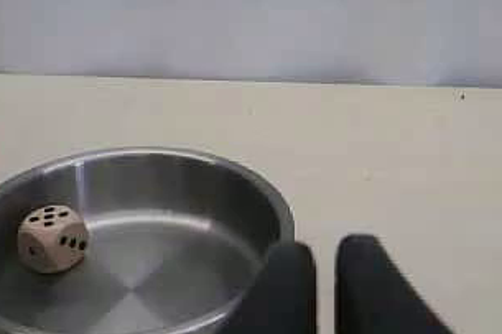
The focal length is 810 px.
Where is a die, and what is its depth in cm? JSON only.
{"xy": [50, 236], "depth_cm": 45.3}
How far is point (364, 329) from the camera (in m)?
0.088
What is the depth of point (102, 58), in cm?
70.9
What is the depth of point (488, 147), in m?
0.621
